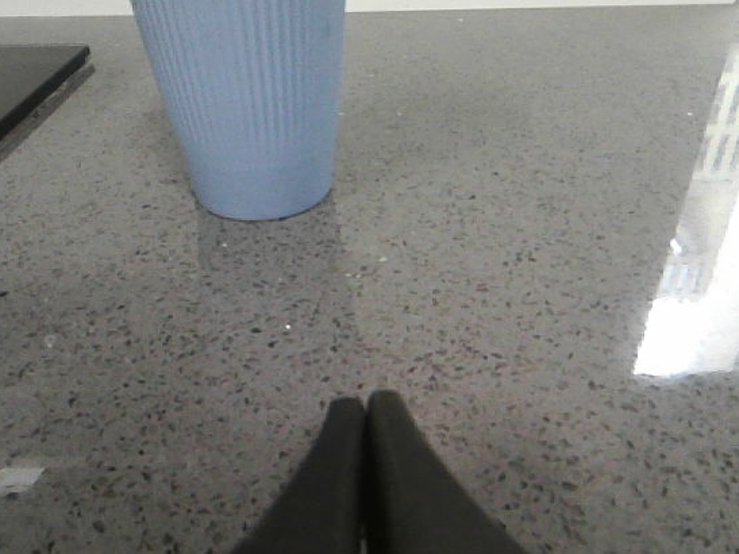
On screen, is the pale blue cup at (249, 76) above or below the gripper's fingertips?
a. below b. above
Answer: b. above
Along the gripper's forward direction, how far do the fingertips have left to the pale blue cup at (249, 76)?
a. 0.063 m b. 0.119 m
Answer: b. 0.119 m
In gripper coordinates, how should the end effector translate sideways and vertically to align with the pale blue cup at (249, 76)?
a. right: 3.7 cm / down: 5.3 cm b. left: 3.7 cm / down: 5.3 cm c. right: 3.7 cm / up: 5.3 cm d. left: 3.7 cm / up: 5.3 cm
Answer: d. left: 3.7 cm / up: 5.3 cm
